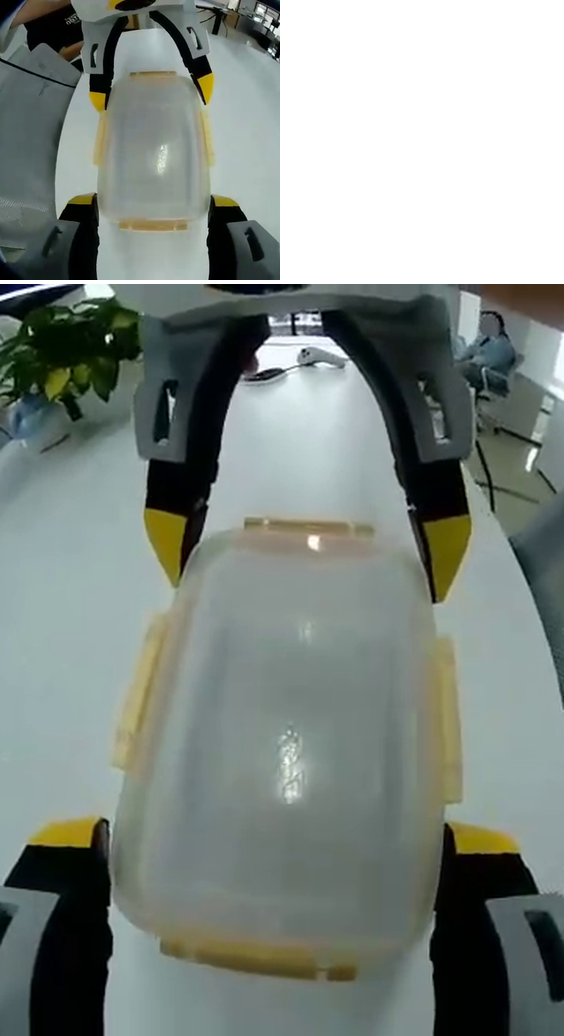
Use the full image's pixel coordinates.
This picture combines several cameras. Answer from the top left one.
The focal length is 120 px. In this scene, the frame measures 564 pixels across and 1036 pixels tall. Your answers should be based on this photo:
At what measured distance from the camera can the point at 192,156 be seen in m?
0.170

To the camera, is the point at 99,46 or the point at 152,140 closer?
the point at 99,46

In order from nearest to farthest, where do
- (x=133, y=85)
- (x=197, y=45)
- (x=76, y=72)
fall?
(x=197, y=45)
(x=133, y=85)
(x=76, y=72)

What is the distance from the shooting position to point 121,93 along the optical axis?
0.210 m

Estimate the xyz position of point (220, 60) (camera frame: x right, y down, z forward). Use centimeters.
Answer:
(22.0, -22.8, 24.1)

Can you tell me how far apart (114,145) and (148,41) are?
1.139ft

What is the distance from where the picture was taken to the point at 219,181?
152 millimetres

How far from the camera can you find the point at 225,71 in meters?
0.225

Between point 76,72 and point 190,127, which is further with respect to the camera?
point 76,72

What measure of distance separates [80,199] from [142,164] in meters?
0.103

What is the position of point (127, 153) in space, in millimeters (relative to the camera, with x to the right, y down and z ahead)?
(-19, 21, 191)

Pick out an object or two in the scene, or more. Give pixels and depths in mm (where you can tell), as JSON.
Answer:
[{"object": "container", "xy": [154, 154], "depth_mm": 183}, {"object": "chair", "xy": [18, 146]}]

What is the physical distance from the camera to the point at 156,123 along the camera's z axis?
0.194m

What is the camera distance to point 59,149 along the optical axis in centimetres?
21.3

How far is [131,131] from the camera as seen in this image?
0.197 m

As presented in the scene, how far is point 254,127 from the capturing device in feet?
0.554

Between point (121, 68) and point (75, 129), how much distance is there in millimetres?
179

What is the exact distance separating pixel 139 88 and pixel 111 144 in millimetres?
109
